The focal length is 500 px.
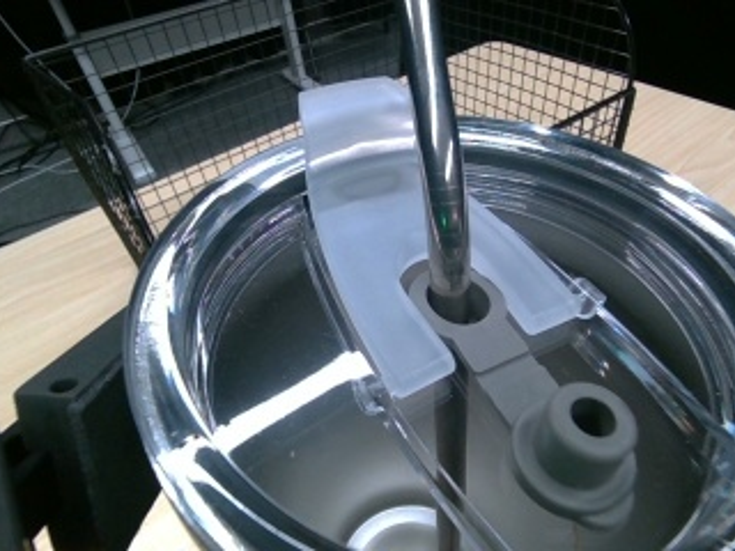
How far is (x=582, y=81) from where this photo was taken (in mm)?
566

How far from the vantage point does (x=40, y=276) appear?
42.0 cm

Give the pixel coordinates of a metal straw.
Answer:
[432, 148]

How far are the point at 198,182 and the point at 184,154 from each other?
56.93 inches

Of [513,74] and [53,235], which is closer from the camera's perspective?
[53,235]

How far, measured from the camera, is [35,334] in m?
0.373

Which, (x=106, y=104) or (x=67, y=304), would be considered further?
(x=106, y=104)

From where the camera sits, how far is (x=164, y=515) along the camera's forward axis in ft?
0.860

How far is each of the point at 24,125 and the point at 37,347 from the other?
2.063 m

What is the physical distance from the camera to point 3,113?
77.97 inches

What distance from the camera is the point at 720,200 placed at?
1.263 ft

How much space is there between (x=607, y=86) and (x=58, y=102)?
53.1 centimetres

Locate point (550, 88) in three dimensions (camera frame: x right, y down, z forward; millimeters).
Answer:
(212, -217, 564)

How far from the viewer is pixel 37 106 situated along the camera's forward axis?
76.29 inches

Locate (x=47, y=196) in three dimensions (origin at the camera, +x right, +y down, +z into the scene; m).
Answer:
(-1.068, -0.265, 1.736)

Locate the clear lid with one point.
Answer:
(720, 285)

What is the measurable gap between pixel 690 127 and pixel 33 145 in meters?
2.242

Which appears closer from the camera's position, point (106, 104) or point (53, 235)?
point (53, 235)

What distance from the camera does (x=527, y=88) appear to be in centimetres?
56.7
